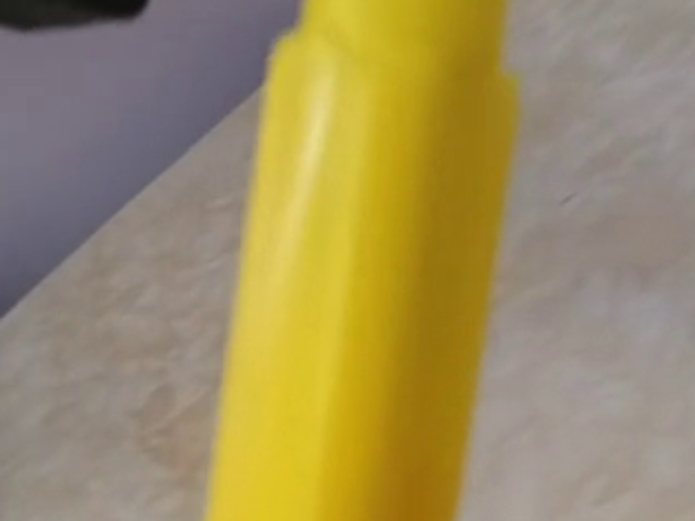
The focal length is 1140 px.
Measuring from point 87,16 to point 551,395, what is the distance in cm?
28.4

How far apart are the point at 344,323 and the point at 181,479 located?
41.9 cm

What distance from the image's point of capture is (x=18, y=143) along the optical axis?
0.69m

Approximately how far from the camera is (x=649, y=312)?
39.0cm

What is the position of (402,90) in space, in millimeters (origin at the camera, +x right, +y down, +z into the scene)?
(4, -12, 76)

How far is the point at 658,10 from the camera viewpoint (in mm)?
497

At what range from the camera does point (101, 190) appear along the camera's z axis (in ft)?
2.36

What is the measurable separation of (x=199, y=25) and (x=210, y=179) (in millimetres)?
118

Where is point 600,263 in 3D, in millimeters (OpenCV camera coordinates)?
(95, 2, 420)

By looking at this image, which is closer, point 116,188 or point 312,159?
point 312,159

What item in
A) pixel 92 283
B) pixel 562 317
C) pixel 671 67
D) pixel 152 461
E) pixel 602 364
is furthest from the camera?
pixel 92 283

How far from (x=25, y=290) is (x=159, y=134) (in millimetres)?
135

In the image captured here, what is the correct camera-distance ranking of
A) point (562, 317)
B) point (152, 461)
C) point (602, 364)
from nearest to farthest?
point (602, 364) → point (562, 317) → point (152, 461)

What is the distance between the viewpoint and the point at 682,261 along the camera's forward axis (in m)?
0.40

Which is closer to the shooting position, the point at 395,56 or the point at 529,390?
the point at 395,56

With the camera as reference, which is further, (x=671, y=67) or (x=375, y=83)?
(x=671, y=67)

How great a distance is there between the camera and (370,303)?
2.99 inches

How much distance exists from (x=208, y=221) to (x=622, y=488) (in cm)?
31.8

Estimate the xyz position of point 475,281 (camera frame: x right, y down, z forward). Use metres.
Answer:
(0.009, 0.001, 0.079)

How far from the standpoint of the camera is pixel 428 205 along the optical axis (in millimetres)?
77

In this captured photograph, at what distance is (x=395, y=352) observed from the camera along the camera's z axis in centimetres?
7.6

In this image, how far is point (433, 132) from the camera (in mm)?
77
